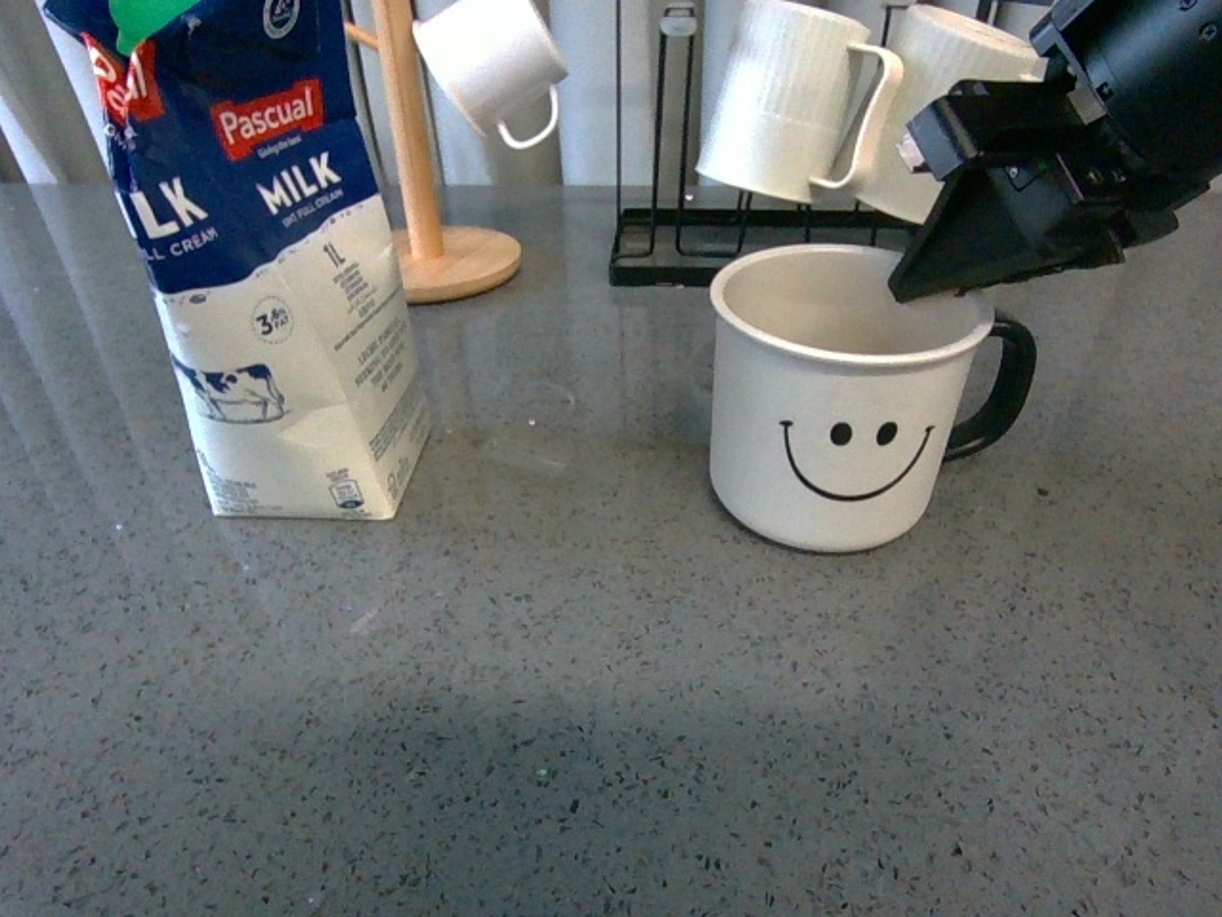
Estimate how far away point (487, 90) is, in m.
0.43
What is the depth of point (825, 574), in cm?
27.3
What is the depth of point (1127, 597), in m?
0.26
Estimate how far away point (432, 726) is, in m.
0.22
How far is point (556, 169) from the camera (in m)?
0.73
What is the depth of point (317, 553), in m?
0.28
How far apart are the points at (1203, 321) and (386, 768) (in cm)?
51.5
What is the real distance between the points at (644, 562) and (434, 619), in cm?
7.8
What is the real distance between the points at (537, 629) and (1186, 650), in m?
0.21
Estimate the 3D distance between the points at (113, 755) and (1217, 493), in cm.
41.4
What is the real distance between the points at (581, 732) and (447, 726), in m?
0.04
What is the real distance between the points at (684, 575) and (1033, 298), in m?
0.35
